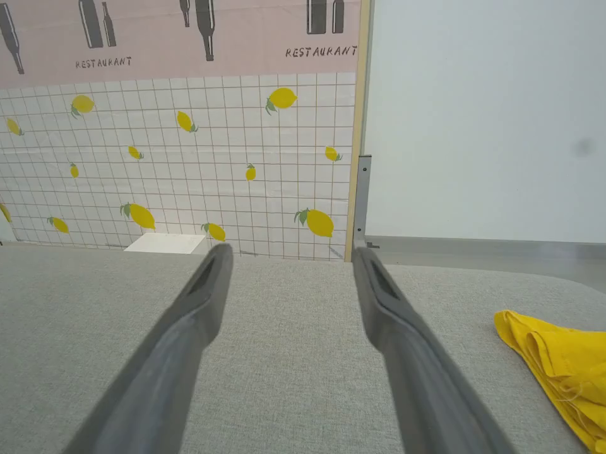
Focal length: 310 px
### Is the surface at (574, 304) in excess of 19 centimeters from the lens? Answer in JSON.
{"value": true}

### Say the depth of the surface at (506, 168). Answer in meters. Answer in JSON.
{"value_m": 1.010}

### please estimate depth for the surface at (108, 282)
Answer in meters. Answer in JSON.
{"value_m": 0.395}

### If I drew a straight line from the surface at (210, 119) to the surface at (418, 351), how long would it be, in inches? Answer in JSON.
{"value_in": 35.4}

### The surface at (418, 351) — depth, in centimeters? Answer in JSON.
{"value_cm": 7.1}

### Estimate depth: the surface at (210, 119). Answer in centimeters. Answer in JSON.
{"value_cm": 85.9}

